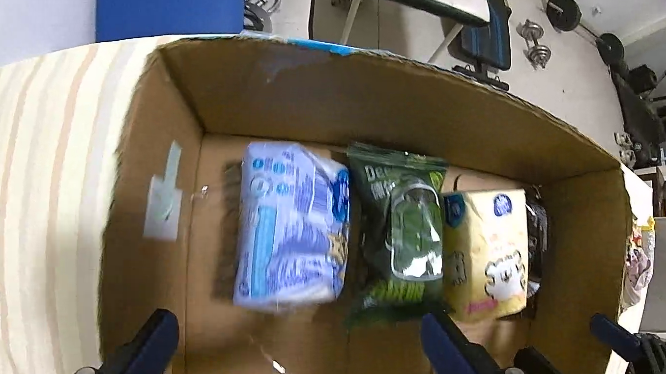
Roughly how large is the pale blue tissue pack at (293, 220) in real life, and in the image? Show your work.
Real size ≈ 9.5 cm
Edge pixels: (289, 304), (298, 143)
Apparent size = sqrt((298 - 289)^2 + (304 - 143)^2) = 161 px
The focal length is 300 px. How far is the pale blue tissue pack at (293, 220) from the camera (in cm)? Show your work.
Depth = focal length * real size / apparent size = 300 * 9.5 / 161 = 17.7 cm
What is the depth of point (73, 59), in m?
0.196
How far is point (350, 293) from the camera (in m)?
0.209
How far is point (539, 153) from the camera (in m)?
0.166
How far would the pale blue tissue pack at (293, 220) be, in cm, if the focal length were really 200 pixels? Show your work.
Depth = focal length * real size / apparent size = 200 * 9.5 / 161 = 11.8 cm
